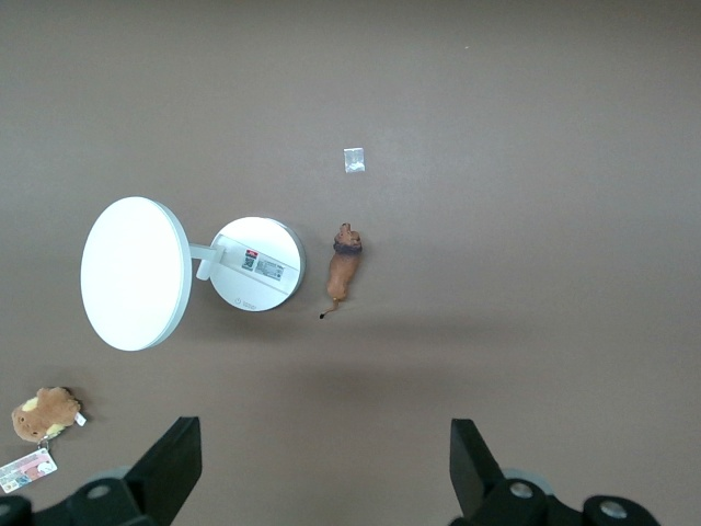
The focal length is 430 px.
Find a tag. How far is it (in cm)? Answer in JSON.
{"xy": [37, 465], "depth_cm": 58.9}
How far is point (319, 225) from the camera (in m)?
0.546
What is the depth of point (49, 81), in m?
0.553
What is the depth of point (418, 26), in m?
0.518
